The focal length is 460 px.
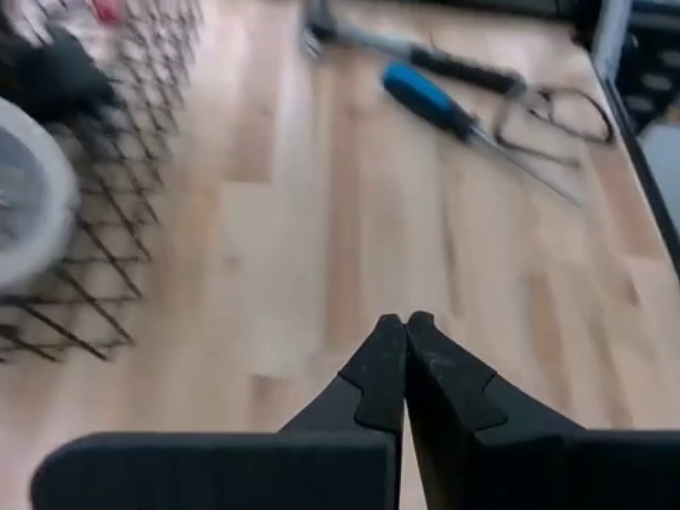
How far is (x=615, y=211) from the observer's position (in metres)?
0.47

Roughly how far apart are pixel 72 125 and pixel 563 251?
1.449 feet

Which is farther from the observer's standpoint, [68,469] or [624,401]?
[624,401]

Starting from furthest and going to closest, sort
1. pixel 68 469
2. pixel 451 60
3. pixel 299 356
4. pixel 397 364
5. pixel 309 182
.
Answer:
pixel 451 60, pixel 309 182, pixel 299 356, pixel 397 364, pixel 68 469

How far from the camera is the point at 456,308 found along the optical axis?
39.7 cm

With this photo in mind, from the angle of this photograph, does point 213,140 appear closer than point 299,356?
No

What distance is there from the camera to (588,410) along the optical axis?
1.183ft

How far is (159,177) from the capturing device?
1.432 feet

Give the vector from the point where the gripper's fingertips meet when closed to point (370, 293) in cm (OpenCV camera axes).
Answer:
(1.1, 1.4, 28.8)

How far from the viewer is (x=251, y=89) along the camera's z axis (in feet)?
1.67

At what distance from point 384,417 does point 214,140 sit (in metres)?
0.45

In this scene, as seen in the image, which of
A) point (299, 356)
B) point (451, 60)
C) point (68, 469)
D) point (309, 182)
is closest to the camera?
point (68, 469)

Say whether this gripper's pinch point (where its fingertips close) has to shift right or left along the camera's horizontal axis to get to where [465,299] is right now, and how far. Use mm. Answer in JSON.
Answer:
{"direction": "right", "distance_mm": 95}

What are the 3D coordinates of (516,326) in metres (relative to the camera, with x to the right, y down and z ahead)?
(0.155, 0.063, 0.394)

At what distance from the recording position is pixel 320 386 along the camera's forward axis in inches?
13.90

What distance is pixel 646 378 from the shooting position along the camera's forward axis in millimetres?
379

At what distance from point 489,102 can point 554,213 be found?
16.1 centimetres

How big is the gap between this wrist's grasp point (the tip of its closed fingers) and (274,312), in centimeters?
28.1

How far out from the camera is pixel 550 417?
60mm

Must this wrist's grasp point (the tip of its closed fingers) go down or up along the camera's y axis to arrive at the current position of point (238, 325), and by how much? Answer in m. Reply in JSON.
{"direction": "down", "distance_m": 0.036}

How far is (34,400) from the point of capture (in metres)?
0.33

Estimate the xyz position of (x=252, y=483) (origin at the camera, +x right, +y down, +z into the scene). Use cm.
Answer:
(-0.7, 1.8, 3.6)

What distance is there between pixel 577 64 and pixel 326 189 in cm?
41.1

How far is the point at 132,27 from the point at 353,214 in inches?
13.26

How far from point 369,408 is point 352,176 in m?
0.41

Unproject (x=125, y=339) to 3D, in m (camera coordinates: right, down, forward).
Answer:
(-0.163, 0.064, 0.357)

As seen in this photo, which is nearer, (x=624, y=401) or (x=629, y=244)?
(x=624, y=401)
